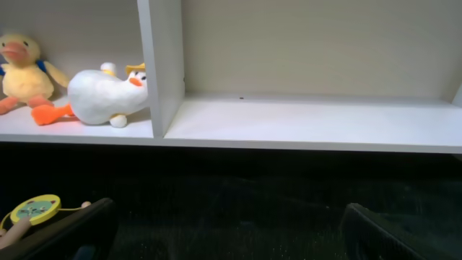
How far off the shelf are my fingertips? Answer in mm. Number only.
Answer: 87
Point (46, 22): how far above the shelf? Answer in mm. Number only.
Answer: 122
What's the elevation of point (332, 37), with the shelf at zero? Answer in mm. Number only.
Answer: 113
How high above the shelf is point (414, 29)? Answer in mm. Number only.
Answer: 131
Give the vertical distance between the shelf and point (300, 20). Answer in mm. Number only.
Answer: 138
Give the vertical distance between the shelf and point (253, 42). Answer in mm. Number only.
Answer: 98
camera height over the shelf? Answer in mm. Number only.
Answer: 161
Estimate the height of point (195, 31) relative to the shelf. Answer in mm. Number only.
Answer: 113
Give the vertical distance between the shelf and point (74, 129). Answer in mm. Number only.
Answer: 0
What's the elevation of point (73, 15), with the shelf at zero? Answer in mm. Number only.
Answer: 135
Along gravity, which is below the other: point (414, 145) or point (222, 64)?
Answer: point (414, 145)
